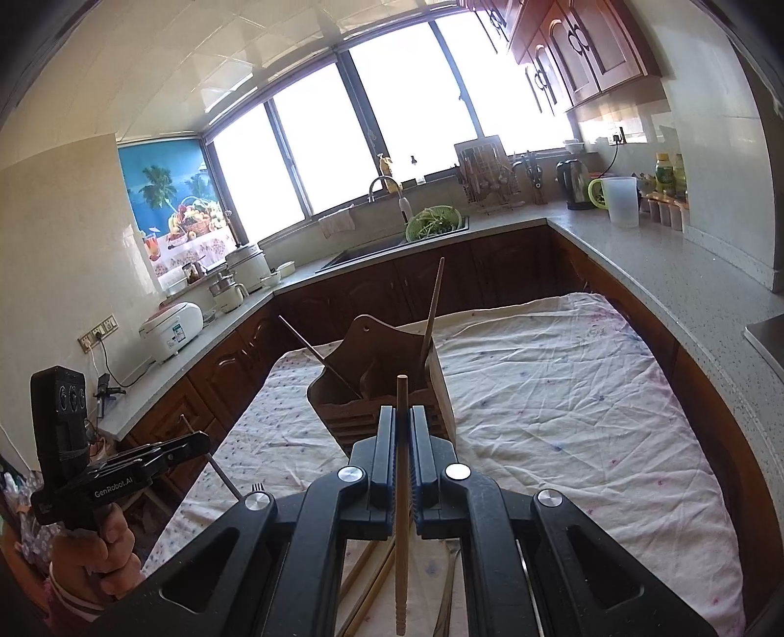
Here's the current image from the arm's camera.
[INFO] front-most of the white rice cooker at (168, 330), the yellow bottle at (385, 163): the white rice cooker
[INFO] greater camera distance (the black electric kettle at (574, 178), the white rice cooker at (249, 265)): the white rice cooker
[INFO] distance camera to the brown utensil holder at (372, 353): 37 cm
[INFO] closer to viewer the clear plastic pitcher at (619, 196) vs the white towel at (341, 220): the clear plastic pitcher
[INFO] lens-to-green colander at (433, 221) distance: 149 cm
